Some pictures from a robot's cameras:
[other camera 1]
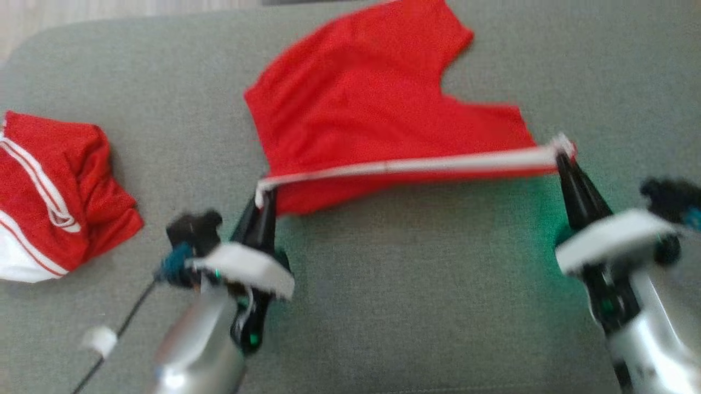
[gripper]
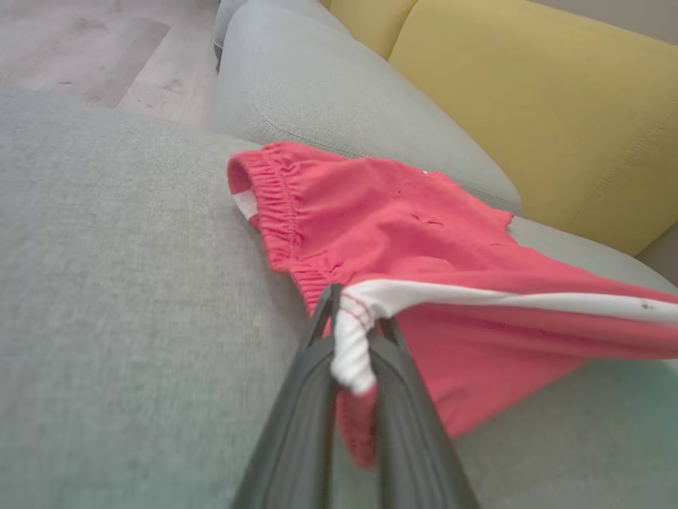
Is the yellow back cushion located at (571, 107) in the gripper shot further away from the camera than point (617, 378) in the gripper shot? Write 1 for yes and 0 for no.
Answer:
1
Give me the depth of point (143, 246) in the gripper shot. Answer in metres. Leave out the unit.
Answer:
0.162
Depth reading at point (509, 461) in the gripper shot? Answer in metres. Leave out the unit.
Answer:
0.143
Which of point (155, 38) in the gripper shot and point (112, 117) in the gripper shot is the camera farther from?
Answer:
point (155, 38) in the gripper shot
